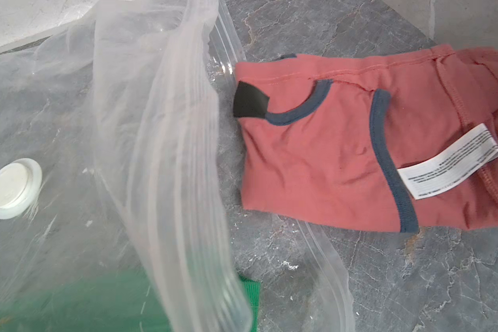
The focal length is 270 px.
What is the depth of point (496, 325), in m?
0.216
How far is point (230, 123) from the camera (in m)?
0.296
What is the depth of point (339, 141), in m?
0.266
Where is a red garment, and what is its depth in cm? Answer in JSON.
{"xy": [315, 169], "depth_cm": 25.8}
